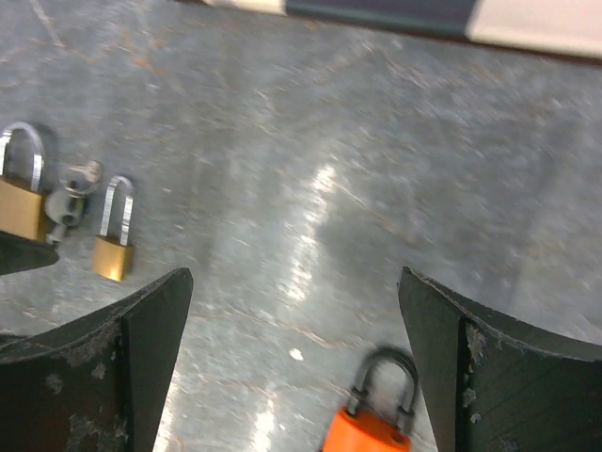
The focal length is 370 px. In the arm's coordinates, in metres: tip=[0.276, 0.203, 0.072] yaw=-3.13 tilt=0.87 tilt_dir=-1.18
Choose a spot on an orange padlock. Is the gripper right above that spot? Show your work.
Orange padlock: at (372, 427)
Spot straight below the gripper: (339, 256)
Offset right in the picture ≈ 0.020 m
Offset up in the picture ≈ -0.089 m
Picture right, in the arm's axes = (cos(yaw), sin(yaw)) = (cos(-3.13), sin(-3.13)) = (-1.000, -0.012)
Picture up, in the arm's axes = (-sin(yaw), cos(yaw)) = (0.012, -1.000)
Move = offset right × picture right + offset up × picture up = 0.020 × (-1.000, -0.012) + (-0.089) × (0.012, -1.000) = (-0.021, 0.089) m
Goal = tip + move = (0.276, 0.203) + (-0.021, 0.089) = (0.255, 0.292) m
Distance to move = √((-0.021)² + 0.089²) = 0.091 m
Lined up (within 0.02 m)? 0.091 ≥ 0.02, so no
